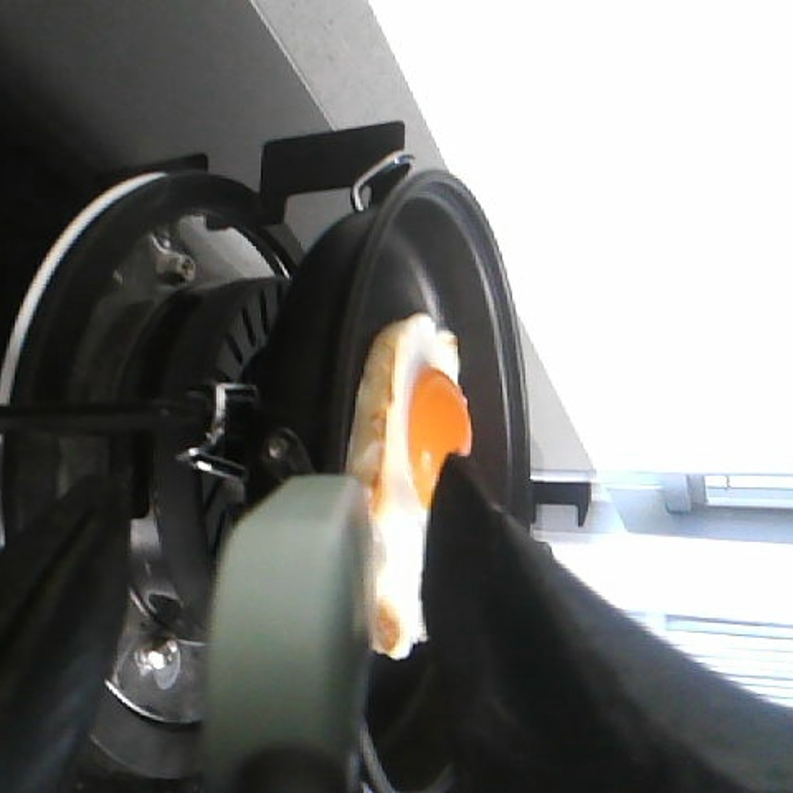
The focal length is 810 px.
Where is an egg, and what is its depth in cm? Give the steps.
Location: (413, 413)
Edge pixels: (377, 652), (430, 317)
Size in pixels = sqrt((430 - 377)^2 + (652 - 317)^2) = 339 px
Real size ≈ 10.2 cm
Distance from the camera = focal length * real size / size in pixels = 810 * 10.2 / 339 = 24.4 cm
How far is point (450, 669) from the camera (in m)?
0.104
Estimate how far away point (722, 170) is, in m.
0.518
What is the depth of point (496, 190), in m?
0.573
